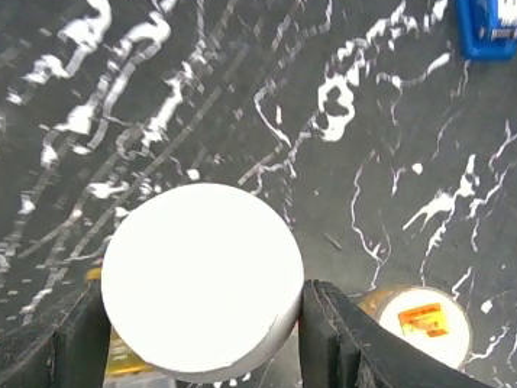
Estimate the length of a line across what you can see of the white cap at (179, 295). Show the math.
True size ≈ 4.2 cm
Endpoints: (114, 328), (293, 239)
Apparent size = √((293 - 114)² + (328 - 239)²) = 200 px
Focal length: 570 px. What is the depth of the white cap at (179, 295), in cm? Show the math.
Distance = focal length × true size / apparent size = 570 × 4.2 / 200 = 12.0 cm
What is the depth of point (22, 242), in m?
0.340
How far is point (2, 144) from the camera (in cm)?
35.3
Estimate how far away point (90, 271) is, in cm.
33.5
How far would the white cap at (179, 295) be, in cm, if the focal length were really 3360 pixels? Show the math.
Distance = focal length × true size / apparent size = 3360 × 4.2 / 200 = 70.6 cm
